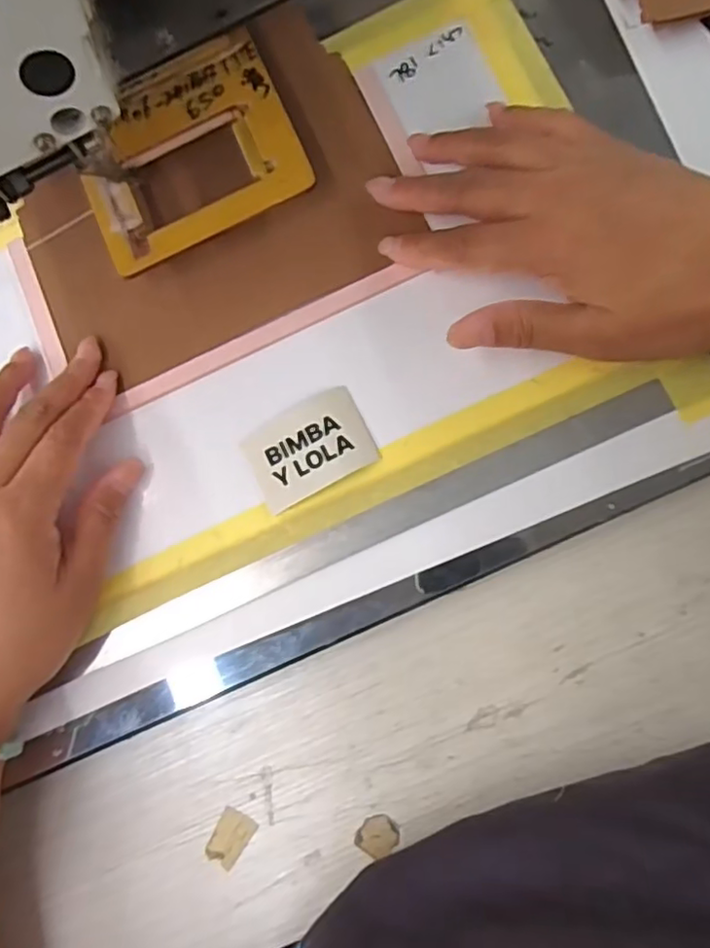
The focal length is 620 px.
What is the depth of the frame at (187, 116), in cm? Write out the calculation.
Opposite edges: (86, 198), (282, 103)
Real span ≈ 10.7 cm
Apparent span = √((282 − 86)² + (198 − 103)²) = 218 px
Depth = focal length × real span ÷ apparent span = 620 × 10.7 ÷ 218 = 30.4 cm
